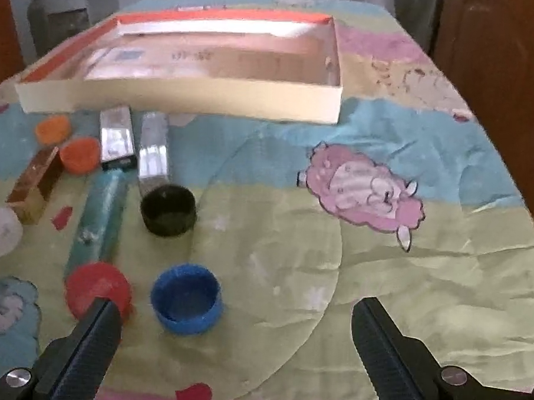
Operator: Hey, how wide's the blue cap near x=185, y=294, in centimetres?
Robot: around 3.0 centimetres
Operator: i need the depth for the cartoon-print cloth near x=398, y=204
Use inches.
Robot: around 8.1 inches
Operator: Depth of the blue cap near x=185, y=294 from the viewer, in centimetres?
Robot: around 15.7 centimetres
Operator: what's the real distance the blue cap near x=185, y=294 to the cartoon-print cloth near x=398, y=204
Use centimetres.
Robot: around 13.5 centimetres
